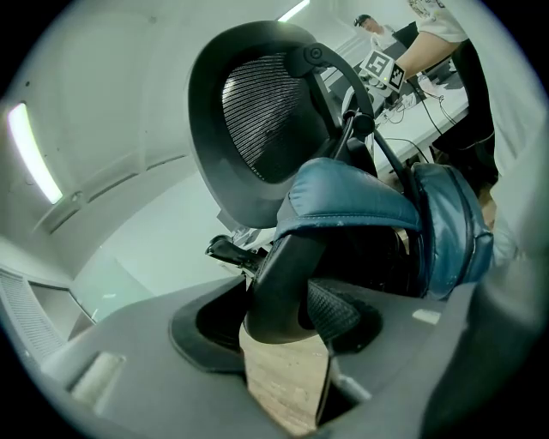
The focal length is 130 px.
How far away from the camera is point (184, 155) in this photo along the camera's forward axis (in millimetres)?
2891

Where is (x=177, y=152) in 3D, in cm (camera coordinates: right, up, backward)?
(-257.0, 171.6, -271.7)

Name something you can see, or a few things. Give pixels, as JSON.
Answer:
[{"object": "blue padding", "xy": [369, 210]}, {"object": "mesh panel", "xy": [267, 116]}]

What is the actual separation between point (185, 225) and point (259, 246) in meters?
1.960

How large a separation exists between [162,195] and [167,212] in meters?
0.418

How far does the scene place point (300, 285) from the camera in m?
0.082

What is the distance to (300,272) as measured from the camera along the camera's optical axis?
0.270 feet

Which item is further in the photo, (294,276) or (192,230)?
(192,230)

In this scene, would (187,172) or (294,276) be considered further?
(187,172)

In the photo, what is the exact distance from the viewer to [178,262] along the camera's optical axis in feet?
6.074

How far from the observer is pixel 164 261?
168.7 centimetres

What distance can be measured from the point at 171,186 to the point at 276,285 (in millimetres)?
3232

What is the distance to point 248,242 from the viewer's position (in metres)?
1.193

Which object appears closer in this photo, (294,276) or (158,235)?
(294,276)

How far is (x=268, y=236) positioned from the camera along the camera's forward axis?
0.957 metres

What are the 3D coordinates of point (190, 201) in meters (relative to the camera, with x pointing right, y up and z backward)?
(-1.819, 0.329, -2.478)

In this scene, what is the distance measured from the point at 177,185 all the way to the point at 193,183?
36.8 cm

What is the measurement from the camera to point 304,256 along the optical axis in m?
0.083
